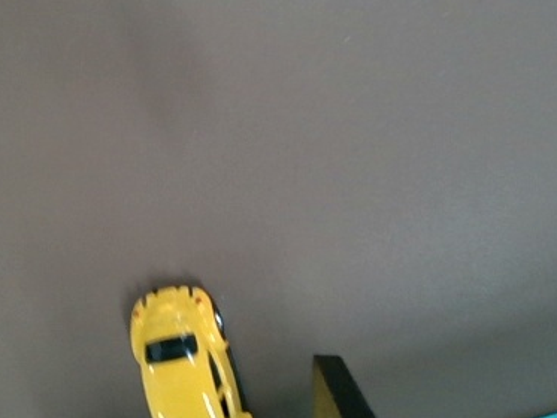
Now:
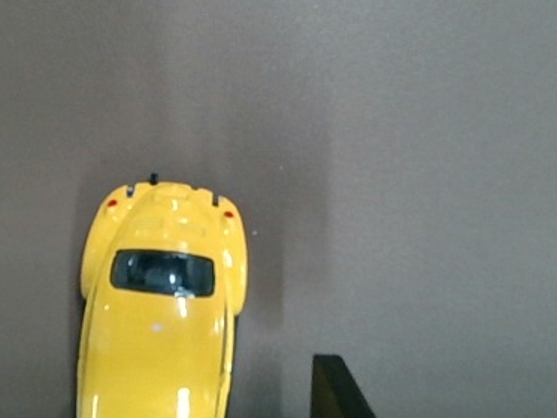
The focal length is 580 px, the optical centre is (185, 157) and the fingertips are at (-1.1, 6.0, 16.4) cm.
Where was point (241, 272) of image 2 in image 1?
[216, 328]
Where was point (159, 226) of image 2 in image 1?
[163, 321]
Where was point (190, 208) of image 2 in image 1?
[177, 304]
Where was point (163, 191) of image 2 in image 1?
[161, 299]
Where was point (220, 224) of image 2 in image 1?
[195, 307]
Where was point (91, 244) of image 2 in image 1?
[132, 339]
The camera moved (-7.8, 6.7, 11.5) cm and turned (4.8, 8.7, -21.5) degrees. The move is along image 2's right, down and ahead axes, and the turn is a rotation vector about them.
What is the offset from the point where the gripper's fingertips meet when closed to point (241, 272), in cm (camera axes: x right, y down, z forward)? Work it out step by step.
Same point in image 1: (216, 328)
Lens distortion: small
Without the rotation = (216, 328) rotated by (-4.8, -8.7, 21.5) degrees = (52, 366)
Shift in x = 52 - 241 = -189 px
Pixels from centre = 52 - 185 = -133 px
Depth = (focal length * move right - pixels from centre * move ahead) / shift = (580 * (-7.8) - (-133) * 11.5) / (-189) = (-4524 - (-1529.5)) / (-189) = -2994.5 / (-189) = 15.8 cm
Right of the camera = (x - centre x) * depth / focal length = (241 - 185) * 15.8 / 580 = 1.5 cm
Down from the camera = (y - centre y) * depth / focal length = (272 - 157) * 15.8 / 580 = 3.1 cm
Offset = (right, down, depth) - fingertips = (1.5, 3.1, 15.8) - (-1.1, 6.0, 16.4) = (2.6, -2.9, -0.6) cm
Is that point where the fingertips would close? no
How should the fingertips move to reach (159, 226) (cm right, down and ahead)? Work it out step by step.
Same point in image 1: (163, 321)
Lens distortion: small
Without the rotation = (163, 321) rotated by (-4.8, -8.7, 21.5) degrees = (2, 341)
Shift in x = 2 - 159 = -157 px
Pixels from centre = 2 - 185 = -183 px
Depth = (focal length * move right - pixels from centre * move ahead) / shift = (580 * (-7.8) - (-183) * 11.5) / (-157) = (-4524 - (-2104.5)) / (-157) = -2419.5 / (-157) = 15.4 cm
Right of the camera = (x - centre x) * depth / focal length = (159 - 185) * 15.4 / 580 = -0.7 cm
Down from the camera = (y - centre y) * depth / focal length = (226 - 157) * 15.4 / 580 = 1.8 cm
Offset = (right, down, depth) - fingertips = (-0.7, 1.8, 15.4) - (-1.1, 6.0, 16.4) = (0.4, -4.2, -1.0) cm
Is that point where the fingertips would close? no
